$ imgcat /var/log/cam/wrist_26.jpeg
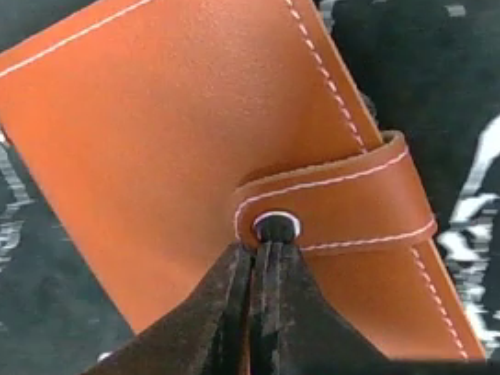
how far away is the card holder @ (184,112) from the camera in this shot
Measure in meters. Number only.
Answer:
0.141
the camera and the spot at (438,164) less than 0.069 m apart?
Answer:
no
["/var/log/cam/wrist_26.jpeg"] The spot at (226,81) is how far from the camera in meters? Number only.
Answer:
0.135
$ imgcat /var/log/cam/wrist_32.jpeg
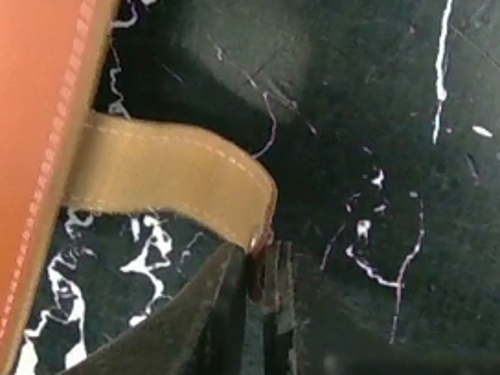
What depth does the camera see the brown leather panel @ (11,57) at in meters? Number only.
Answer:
0.133
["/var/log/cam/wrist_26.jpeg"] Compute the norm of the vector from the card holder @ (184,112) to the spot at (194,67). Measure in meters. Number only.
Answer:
0.010
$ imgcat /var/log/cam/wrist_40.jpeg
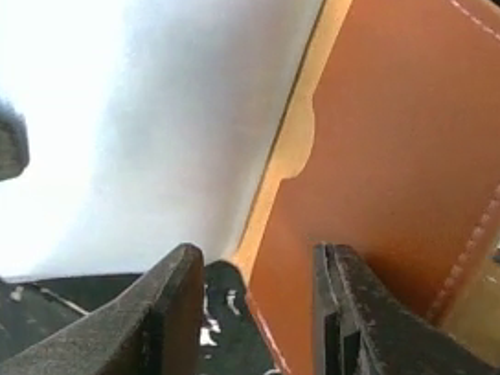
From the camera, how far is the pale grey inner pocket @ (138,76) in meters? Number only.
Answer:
0.147
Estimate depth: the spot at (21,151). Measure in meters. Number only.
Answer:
0.147
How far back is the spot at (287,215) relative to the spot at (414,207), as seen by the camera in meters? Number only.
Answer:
0.034
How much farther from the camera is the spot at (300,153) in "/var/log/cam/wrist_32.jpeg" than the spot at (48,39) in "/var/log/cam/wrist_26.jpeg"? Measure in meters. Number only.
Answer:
0.027
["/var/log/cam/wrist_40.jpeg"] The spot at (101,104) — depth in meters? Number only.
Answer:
0.148
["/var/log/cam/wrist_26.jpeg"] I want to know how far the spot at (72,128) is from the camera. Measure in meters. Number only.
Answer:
0.150
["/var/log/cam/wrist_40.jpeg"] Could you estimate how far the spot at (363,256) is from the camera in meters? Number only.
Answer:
0.150
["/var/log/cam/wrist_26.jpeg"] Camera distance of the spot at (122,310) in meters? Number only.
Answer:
0.173
